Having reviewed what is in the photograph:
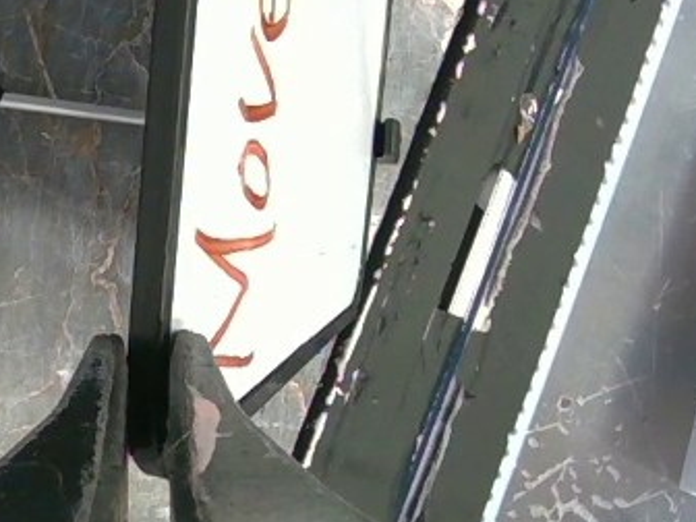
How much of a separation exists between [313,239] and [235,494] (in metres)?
0.161

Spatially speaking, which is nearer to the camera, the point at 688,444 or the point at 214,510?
the point at 214,510

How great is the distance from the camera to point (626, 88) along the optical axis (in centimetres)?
47.1

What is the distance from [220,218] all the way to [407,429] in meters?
0.265

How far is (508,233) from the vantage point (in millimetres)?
429

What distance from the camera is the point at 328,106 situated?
0.238 meters

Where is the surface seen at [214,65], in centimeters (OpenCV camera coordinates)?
(-2.2, -3.1, 14.1)

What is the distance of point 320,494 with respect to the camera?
0.277 ft

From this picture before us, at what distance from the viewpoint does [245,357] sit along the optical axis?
18.4cm

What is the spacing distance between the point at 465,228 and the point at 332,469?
0.394 ft

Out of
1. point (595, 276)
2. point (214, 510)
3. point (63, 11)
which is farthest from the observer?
point (595, 276)

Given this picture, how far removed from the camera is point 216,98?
14.5 centimetres

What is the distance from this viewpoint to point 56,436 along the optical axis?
0.095 m

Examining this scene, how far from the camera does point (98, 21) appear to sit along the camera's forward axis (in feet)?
0.923

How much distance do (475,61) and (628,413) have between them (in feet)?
0.721

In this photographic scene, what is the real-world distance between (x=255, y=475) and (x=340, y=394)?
29.0 cm

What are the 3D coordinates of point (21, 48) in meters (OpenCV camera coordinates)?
(-0.102, -0.067, 0.265)

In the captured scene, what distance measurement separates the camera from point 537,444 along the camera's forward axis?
46.4 centimetres

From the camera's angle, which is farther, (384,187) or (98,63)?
(384,187)

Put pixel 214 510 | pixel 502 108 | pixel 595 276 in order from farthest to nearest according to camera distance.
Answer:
pixel 595 276, pixel 502 108, pixel 214 510

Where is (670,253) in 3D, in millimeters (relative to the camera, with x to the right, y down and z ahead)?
(166, -4, 520)

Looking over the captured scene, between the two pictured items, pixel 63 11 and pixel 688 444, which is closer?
pixel 63 11

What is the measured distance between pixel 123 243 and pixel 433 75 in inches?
6.26
